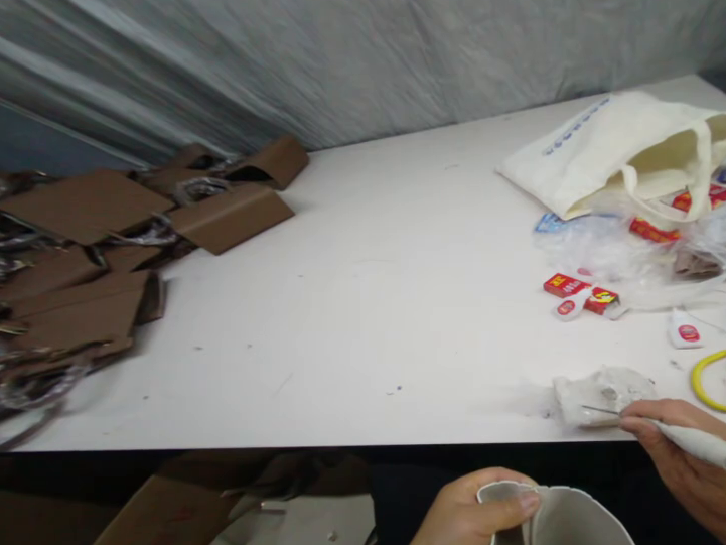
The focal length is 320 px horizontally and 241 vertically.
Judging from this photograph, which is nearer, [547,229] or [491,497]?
[491,497]

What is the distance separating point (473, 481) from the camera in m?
0.232

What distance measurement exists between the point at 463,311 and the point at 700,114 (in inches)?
22.05

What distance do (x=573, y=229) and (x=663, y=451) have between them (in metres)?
0.436

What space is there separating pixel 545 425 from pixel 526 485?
0.331 ft

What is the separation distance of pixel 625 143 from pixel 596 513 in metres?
0.686

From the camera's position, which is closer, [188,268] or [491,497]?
[491,497]

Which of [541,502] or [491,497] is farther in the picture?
[491,497]

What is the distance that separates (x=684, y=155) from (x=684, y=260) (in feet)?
1.335

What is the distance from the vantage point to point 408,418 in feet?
1.243

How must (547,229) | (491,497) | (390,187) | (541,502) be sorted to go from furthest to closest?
(390,187), (547,229), (491,497), (541,502)

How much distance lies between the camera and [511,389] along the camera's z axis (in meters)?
0.334

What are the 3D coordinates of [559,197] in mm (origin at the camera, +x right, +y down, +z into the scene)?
(342, -189, 527)

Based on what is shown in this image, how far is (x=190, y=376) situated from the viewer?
2.092 ft

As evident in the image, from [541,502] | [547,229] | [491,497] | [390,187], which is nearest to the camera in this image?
[541,502]

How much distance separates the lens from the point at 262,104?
1.280m

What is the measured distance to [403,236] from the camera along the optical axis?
0.693m

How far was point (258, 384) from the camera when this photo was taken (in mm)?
551

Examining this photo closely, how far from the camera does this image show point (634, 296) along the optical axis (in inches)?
13.16

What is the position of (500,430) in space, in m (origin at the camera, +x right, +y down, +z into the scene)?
(0.145, 0.239, 0.310)

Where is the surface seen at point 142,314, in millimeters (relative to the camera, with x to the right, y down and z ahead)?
(-399, 121, 825)

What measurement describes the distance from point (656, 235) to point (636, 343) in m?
0.242

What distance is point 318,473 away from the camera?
2.563 feet
